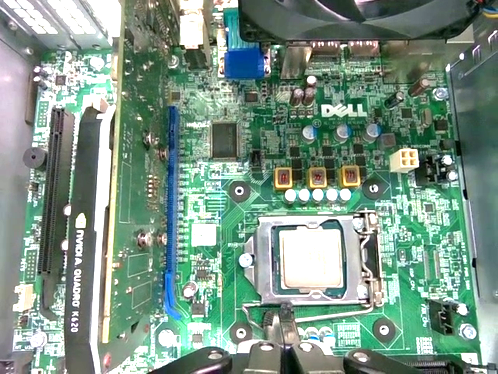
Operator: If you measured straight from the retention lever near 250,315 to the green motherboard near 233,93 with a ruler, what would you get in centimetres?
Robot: 12.4 centimeters
